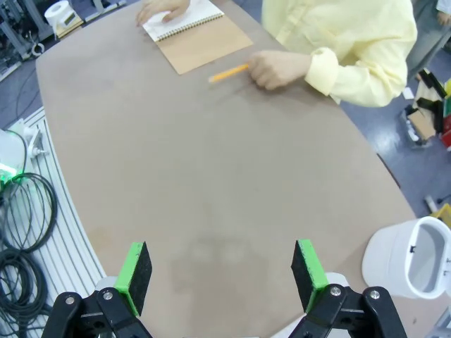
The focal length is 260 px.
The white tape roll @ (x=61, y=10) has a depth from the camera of 47.1 inches.
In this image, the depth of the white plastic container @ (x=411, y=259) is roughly 15.8 inches.
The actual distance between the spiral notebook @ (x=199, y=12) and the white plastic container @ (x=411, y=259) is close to 31.2 inches.
